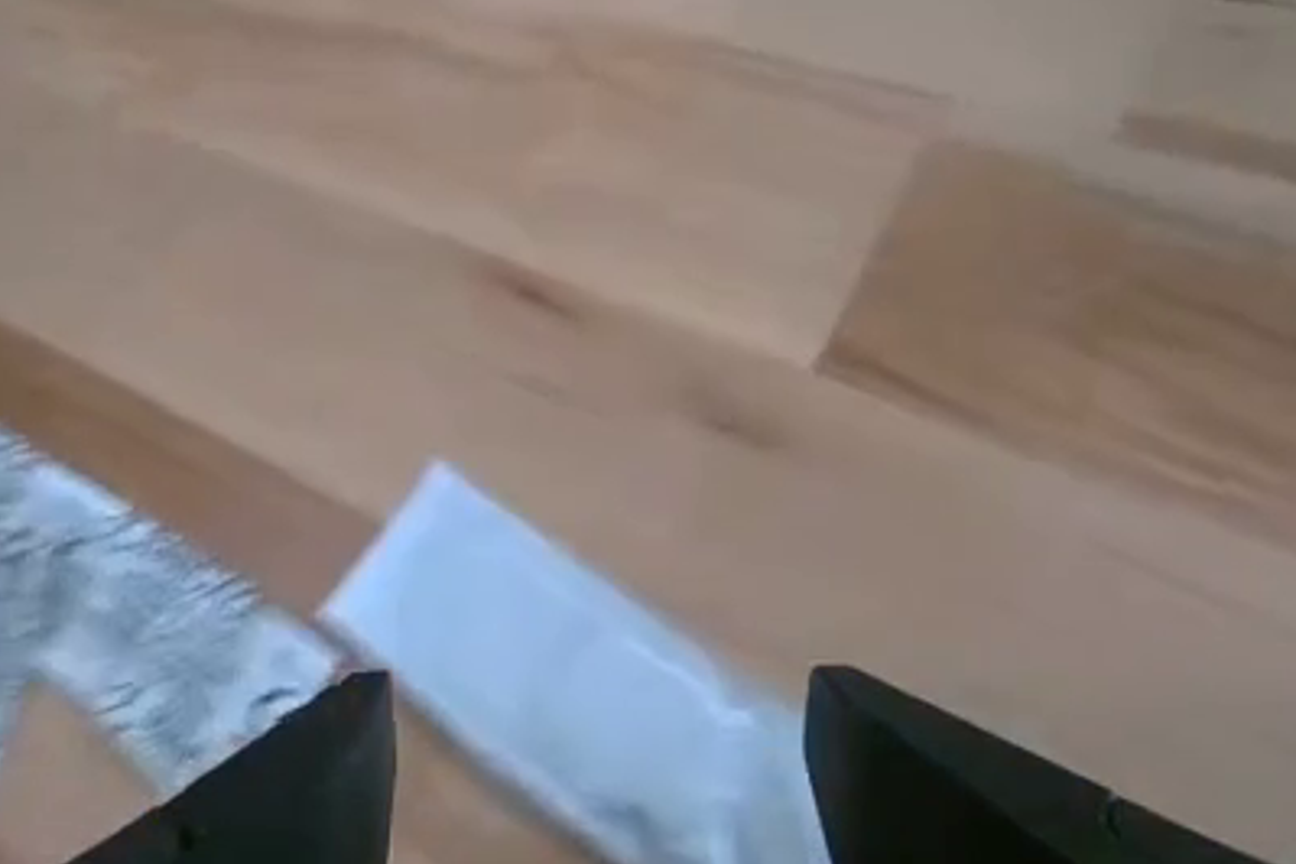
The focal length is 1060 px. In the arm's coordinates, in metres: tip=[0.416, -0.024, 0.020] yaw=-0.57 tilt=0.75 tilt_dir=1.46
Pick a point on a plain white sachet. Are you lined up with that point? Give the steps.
Plain white sachet: pixel (579, 699)
Going straight down, the gripper lands at: (680, 728)
Error right in the image: about -0.014 m
Error up in the image: about 0.004 m
Image right, in the arm's axes = (cos(yaw), sin(yaw)) = (cos(-0.57), sin(-0.57)) = (0.842, -0.540)
Image up, in the arm's axes = (-sin(yaw), cos(yaw)) = (0.540, 0.842)
Move = error right * image right + error up * image up = -0.014 * (0.842, -0.540) + 0.004 * (0.540, 0.842) = (-0.010, 0.011) m
New position = tip + move = (0.416, -0.024) + (-0.010, 0.011) = (0.406, -0.013) m
Distance to move = sqrt((-0.010)^2 + 0.011^2) = 0.015 m
Lined up (within 0.02 m)? 0.015 < 0.02, so yes
